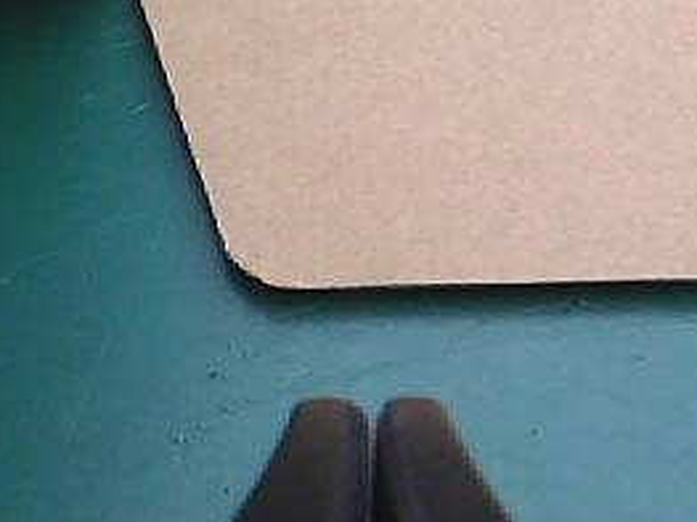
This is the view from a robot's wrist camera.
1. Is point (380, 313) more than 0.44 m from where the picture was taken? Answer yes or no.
no
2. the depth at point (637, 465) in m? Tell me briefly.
0.267 m, roughly.
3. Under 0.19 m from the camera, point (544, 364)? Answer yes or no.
no
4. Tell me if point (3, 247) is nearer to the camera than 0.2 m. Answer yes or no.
no
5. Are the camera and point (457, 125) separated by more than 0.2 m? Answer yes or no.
yes
